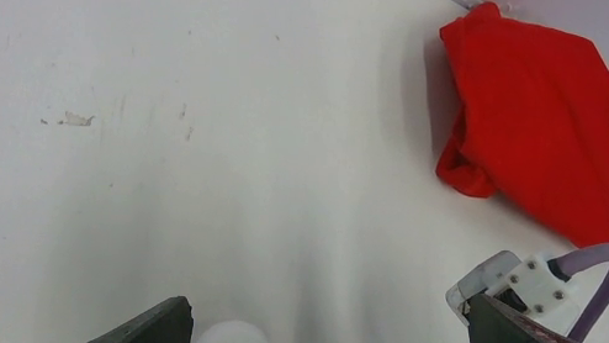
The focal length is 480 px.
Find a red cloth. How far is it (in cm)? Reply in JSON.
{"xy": [543, 132], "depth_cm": 42.9}
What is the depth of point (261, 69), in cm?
36.6
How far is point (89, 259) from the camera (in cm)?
26.9
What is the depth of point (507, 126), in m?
0.408
